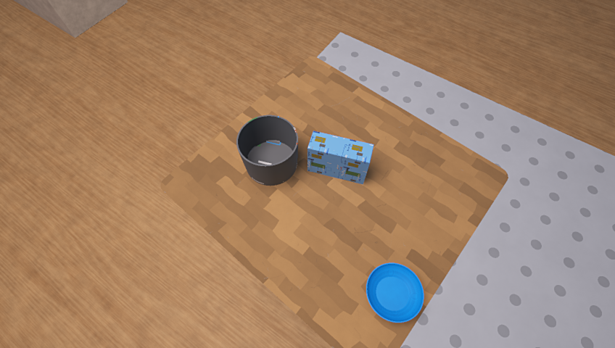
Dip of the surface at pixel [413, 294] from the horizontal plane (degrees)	38
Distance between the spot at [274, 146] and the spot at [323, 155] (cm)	12.1
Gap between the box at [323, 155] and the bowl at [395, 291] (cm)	14.4
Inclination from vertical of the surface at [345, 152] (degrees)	88
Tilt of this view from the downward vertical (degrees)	28
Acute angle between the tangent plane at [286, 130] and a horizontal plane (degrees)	87
